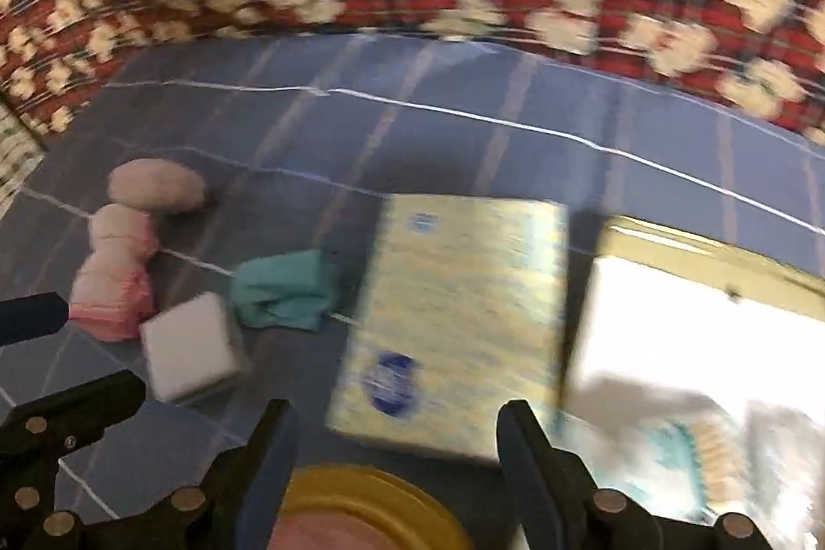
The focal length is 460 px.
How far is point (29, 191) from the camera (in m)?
0.417
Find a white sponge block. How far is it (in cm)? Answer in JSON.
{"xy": [193, 341], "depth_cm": 24.8}
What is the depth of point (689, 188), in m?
0.272
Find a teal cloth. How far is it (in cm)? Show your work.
Location: (292, 291)
Endpoints: (283, 255), (283, 326)
Span in pixels = 326 - 255 = 71 px
Physical span ≈ 4.4 cm
Distance from the camera = focal length · physical span / span in pixels = 460 · 4.4 / 71 = 28.5 cm
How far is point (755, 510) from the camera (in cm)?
16.5
